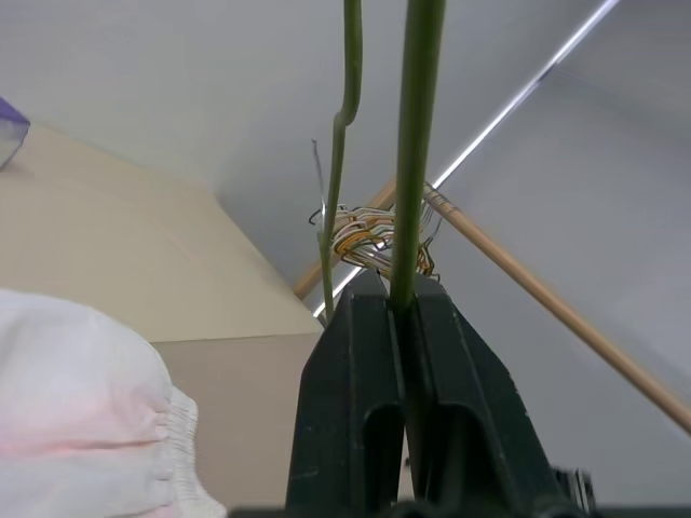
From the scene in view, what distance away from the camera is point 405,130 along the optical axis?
0.07 metres

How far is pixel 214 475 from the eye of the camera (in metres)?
0.31

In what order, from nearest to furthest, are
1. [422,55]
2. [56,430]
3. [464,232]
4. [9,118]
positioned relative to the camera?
1. [422,55]
2. [56,430]
3. [9,118]
4. [464,232]

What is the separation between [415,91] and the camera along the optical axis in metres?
0.06

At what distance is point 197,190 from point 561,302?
0.70m

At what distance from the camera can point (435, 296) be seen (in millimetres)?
79

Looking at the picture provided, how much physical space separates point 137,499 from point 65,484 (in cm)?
3.9

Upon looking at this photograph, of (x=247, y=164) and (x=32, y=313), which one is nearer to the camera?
(x=32, y=313)

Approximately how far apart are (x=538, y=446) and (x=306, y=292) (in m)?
0.80

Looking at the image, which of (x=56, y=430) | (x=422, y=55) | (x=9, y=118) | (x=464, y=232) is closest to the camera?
(x=422, y=55)

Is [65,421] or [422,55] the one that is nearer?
[422,55]

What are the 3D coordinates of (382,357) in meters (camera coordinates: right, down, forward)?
(0.006, 0.015, 0.066)

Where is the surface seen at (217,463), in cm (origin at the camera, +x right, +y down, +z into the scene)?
(-9.7, 15.5, 32.0)

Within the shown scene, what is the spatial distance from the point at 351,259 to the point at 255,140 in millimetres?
327

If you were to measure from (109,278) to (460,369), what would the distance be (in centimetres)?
42.8

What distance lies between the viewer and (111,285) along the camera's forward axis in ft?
1.34

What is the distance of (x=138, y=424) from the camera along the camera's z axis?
28.0 cm

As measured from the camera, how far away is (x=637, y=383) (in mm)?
686

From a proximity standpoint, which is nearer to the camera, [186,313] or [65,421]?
[65,421]

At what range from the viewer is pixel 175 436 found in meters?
0.30

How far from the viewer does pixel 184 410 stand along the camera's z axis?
12.80 inches

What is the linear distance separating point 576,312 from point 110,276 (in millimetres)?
698

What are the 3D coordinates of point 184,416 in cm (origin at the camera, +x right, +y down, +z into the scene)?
(-12.3, 11.9, 32.1)
